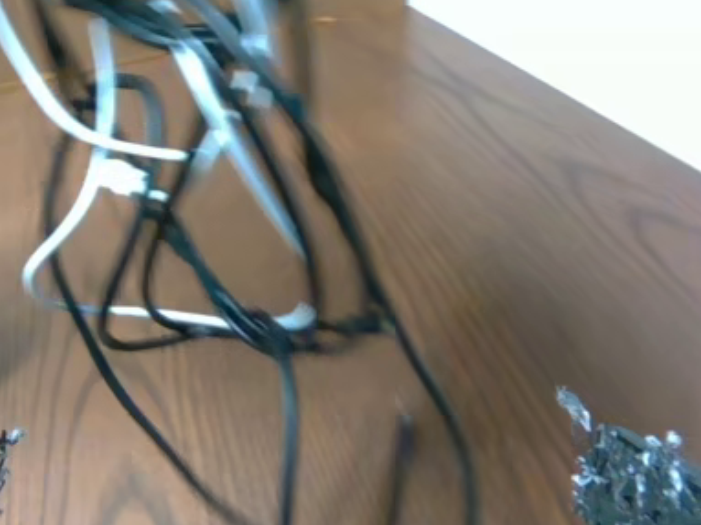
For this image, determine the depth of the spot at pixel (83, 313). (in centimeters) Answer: That's 46.6 cm.
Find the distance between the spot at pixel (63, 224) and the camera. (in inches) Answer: Roughly 21.9 in from the viewpoint.
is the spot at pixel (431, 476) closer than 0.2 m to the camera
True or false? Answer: False.
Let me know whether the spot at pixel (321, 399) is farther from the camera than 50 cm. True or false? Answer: False.
